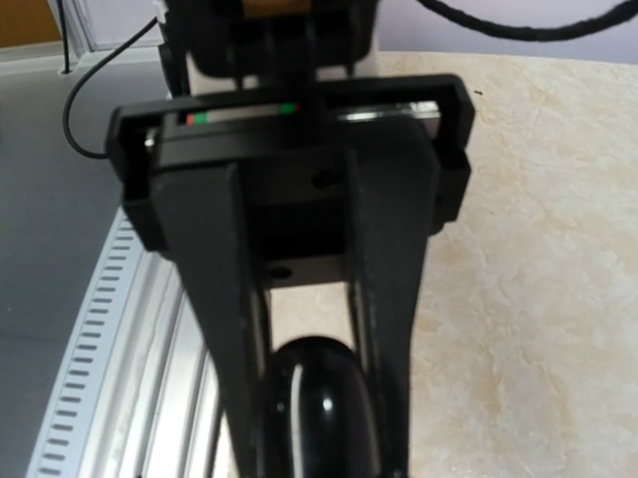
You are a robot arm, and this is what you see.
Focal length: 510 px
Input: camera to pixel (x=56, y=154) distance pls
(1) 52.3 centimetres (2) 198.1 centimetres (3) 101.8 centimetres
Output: 1
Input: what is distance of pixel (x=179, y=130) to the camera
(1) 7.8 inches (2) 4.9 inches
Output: 2
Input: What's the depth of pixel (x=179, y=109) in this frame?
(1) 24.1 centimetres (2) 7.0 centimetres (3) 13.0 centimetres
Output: 3
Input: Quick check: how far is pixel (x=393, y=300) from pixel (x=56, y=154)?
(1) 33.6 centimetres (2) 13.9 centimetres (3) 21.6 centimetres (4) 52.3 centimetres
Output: 4
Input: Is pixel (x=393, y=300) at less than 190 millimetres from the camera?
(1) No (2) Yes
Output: 2
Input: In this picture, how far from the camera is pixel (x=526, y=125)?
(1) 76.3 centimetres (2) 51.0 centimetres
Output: 2
